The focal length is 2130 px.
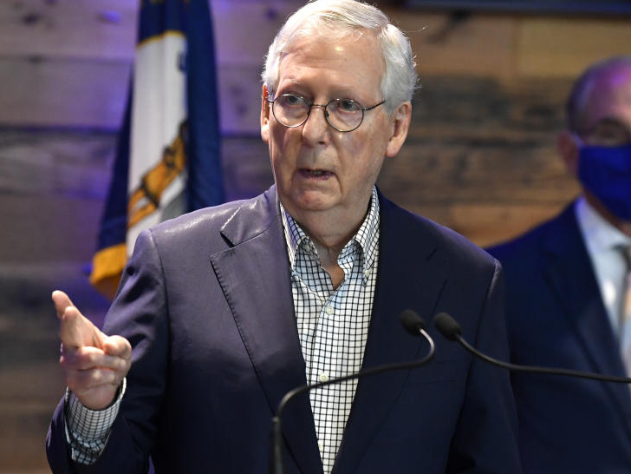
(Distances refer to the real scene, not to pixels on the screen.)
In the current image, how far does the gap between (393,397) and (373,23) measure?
62 cm

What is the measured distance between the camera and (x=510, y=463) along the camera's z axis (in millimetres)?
3536

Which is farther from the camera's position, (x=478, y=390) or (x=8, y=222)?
(x=8, y=222)

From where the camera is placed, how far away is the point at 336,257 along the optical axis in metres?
3.62

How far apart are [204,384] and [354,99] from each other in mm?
534

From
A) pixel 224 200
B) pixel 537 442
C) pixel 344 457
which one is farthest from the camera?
pixel 224 200

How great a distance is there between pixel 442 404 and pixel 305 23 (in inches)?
25.7

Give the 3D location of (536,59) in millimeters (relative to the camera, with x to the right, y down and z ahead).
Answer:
(669, -535, 6432)

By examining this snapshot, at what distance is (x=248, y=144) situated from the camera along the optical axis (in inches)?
243

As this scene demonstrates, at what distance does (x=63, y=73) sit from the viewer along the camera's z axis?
5.90m

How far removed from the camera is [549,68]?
645cm

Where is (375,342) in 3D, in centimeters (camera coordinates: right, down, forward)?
(10, 17, 340)

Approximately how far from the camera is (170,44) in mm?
5374

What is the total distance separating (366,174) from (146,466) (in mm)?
608

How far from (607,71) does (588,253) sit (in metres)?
0.48

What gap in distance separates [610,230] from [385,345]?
1799mm

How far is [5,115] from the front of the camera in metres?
5.88

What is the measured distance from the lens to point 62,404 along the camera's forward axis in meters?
3.03

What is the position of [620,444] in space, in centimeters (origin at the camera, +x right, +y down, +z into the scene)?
(68, 46, 472)

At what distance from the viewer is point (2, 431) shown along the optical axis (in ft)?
19.5

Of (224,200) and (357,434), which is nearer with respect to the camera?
(357,434)

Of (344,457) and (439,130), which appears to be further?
(439,130)

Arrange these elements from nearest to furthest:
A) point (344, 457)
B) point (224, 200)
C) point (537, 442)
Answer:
point (344, 457) < point (537, 442) < point (224, 200)
